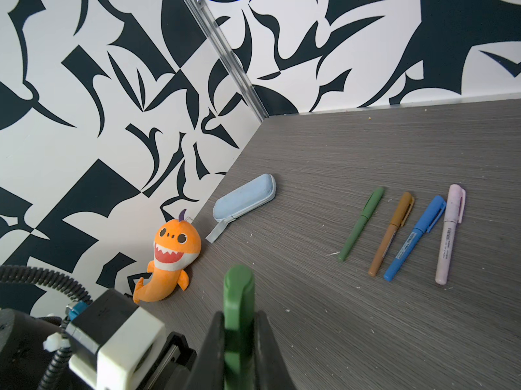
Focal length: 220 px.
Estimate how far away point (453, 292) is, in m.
0.261
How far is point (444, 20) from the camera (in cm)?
35.3
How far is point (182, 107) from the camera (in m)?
0.659
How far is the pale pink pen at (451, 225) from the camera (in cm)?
29.3
